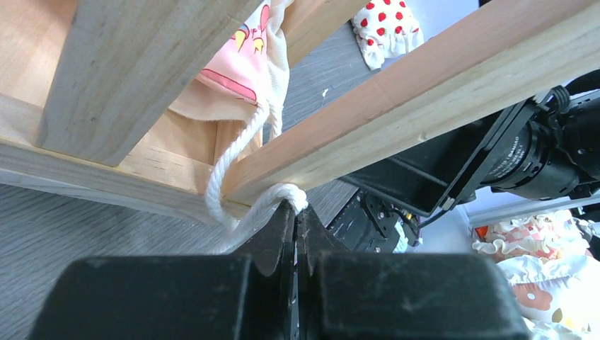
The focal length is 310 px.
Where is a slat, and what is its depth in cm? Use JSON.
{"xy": [521, 46], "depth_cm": 6.8}
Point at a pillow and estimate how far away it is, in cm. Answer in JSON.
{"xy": [555, 288], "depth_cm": 55.7}
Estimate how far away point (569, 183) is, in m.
0.220
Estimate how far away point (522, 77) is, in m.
0.077
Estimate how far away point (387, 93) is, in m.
0.091
